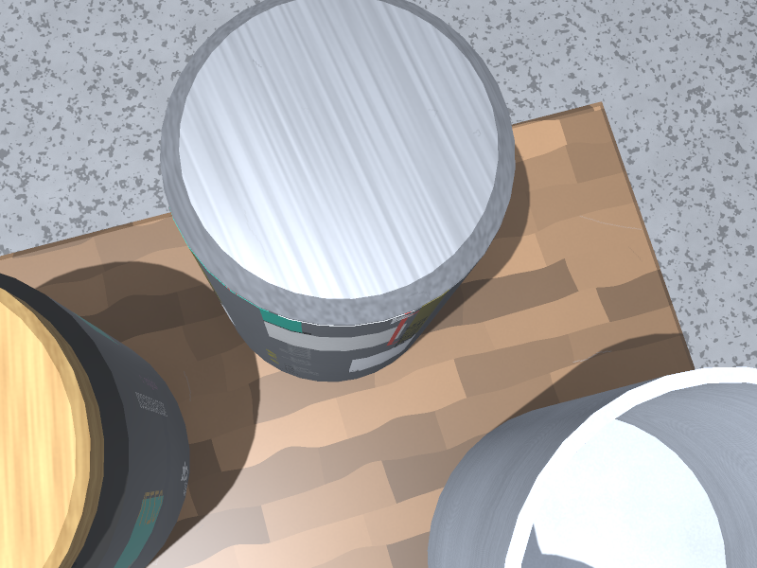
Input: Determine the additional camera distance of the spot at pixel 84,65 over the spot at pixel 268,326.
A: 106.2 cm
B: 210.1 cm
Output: A
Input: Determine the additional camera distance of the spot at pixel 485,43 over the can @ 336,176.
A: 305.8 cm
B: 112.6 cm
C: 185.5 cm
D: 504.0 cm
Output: B
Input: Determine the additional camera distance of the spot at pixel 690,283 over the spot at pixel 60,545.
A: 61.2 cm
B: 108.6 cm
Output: B
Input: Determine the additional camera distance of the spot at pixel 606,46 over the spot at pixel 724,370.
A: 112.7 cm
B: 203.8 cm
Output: A
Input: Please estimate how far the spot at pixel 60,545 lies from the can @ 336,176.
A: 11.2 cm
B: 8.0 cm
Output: B
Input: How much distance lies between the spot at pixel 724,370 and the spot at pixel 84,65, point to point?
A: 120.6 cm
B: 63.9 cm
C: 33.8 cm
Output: A
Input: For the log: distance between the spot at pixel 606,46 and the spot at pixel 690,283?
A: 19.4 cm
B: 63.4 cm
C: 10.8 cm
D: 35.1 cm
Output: D
